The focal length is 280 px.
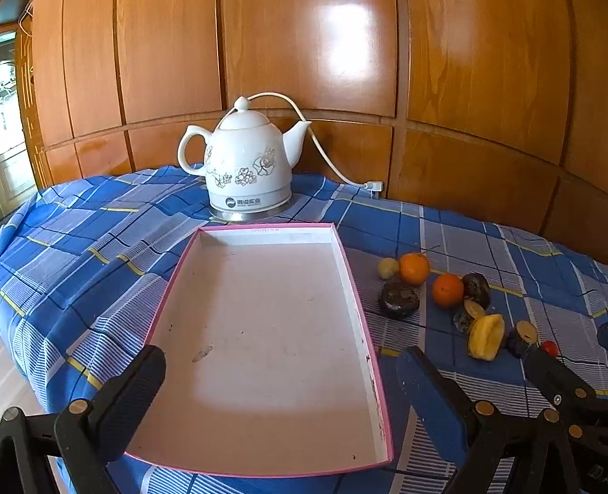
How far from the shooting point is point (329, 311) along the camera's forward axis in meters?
0.28

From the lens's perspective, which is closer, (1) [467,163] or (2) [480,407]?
(2) [480,407]

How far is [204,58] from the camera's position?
51.1cm

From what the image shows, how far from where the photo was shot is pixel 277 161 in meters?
0.42

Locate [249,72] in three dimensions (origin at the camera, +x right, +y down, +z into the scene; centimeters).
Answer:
(-10.9, -38.2, 51.0)

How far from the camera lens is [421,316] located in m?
0.28

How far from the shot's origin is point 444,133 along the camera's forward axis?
1.519 ft

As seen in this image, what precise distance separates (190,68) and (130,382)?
700 millimetres

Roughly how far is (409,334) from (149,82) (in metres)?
0.81

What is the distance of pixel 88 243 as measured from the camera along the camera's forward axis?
0.40 metres

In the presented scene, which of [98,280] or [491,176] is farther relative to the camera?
[491,176]

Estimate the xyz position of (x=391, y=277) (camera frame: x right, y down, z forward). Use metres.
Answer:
(0.107, 0.036, 0.323)

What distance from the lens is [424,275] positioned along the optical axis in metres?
0.31

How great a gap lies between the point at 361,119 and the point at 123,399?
566mm

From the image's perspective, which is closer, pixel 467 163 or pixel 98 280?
pixel 98 280

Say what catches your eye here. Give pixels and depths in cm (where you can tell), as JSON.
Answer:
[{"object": "pink-rimmed white tray", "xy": [352, 276]}, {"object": "white ceramic kettle", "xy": [247, 175], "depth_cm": 40.9}, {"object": "yellow fruit", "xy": [486, 334], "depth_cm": 22.1}, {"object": "small red fruit", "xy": [549, 348]}]

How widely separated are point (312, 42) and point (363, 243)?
16.00 inches

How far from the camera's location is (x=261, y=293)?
29.6 centimetres
